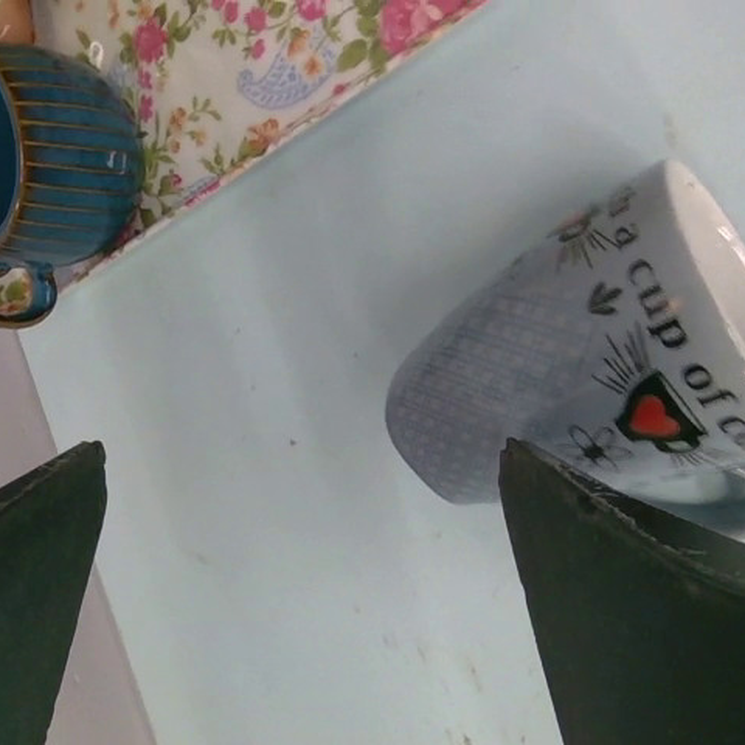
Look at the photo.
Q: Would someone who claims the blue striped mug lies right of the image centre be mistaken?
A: yes
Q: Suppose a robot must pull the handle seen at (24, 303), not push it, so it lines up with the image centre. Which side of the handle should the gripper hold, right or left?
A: right
